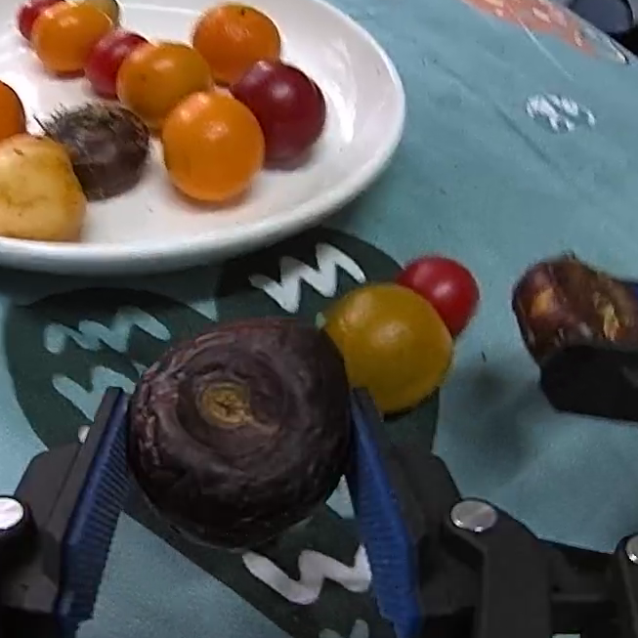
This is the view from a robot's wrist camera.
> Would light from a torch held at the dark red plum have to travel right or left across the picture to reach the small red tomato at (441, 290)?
right
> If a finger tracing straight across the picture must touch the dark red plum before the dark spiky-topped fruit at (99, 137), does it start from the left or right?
right
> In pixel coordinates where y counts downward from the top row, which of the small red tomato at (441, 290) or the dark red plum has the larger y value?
the small red tomato
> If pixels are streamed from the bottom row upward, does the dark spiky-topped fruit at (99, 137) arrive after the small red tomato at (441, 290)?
yes
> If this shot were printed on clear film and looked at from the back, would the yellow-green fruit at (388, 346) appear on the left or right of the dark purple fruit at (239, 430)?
left
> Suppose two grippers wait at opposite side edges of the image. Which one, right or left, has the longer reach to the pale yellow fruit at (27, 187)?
right
